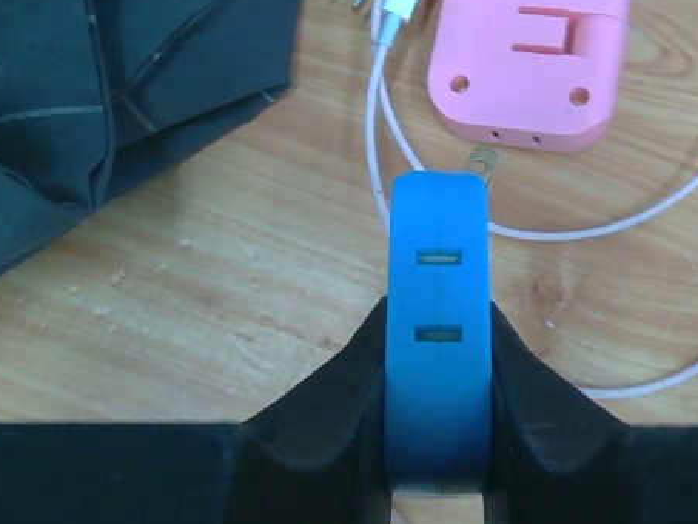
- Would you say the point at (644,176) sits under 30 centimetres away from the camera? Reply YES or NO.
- YES
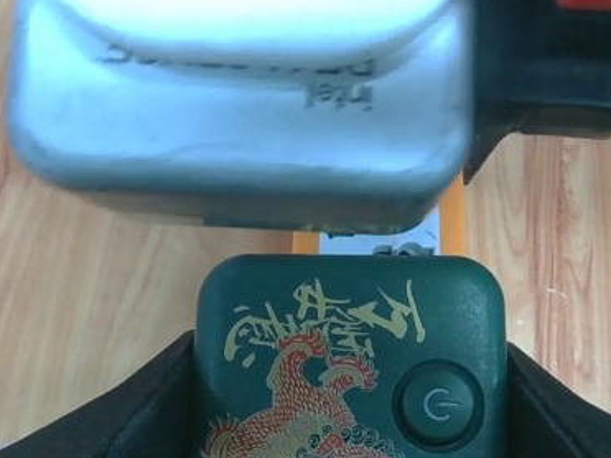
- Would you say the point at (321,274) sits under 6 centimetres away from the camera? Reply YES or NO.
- NO
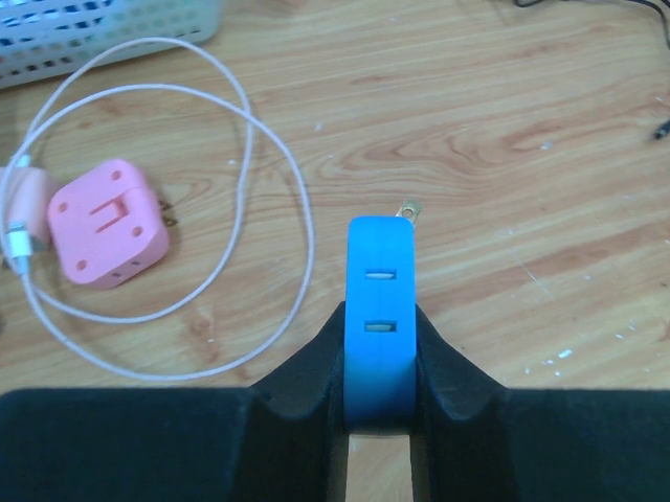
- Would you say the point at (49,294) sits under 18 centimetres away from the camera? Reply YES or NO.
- NO
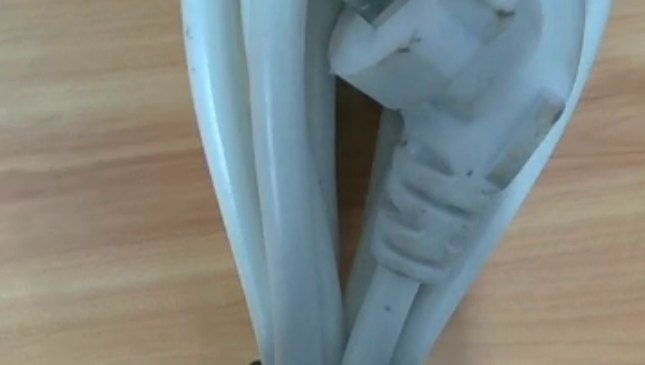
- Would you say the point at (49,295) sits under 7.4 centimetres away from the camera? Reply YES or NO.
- NO
